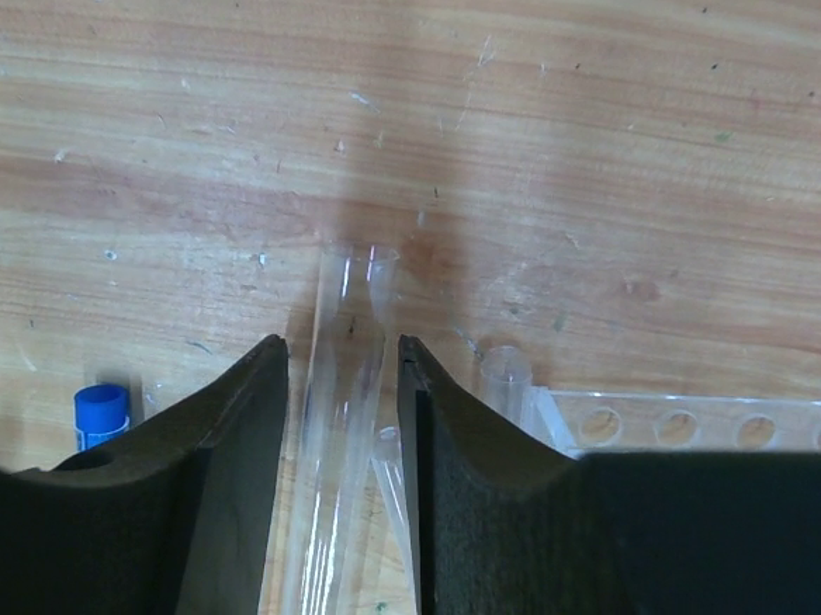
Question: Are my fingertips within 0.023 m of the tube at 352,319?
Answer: Yes

